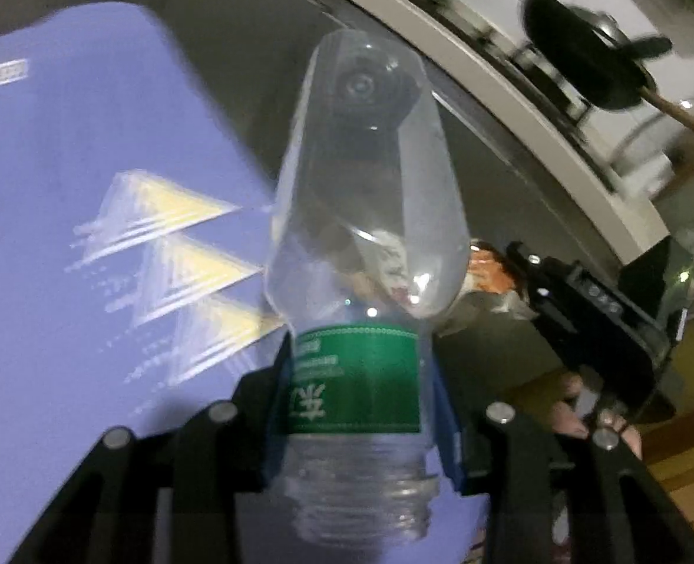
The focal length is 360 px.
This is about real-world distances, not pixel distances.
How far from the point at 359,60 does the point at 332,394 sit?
0.14 m

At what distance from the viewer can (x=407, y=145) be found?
0.12 meters

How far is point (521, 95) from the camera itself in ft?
1.33

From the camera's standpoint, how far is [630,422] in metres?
0.15

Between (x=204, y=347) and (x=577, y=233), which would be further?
(x=577, y=233)

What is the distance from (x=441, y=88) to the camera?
1.376 ft

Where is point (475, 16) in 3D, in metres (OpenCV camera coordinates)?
(0.323, -0.668, 0.699)

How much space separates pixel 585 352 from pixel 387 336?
144mm

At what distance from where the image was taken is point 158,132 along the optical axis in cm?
22.1

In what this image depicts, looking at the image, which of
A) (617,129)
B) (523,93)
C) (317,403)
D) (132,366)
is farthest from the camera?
(617,129)

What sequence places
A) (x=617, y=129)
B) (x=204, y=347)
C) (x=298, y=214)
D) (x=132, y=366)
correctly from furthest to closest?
(x=617, y=129) → (x=204, y=347) → (x=132, y=366) → (x=298, y=214)

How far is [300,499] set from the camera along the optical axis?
82mm

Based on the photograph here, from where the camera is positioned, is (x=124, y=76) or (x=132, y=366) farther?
(x=124, y=76)

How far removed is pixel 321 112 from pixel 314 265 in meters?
0.06

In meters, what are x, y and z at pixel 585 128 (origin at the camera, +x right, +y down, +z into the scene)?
(0.524, -0.330, 0.620)

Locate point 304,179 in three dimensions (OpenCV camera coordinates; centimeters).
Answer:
(-1.4, -3.3, 11.3)

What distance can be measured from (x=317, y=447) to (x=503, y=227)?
19.31 inches

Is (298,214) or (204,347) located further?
(204,347)

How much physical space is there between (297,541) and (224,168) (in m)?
0.24

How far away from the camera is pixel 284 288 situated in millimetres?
109

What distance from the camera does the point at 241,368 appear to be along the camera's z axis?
0.19 metres

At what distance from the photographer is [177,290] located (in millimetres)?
188

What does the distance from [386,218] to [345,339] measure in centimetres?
3.8
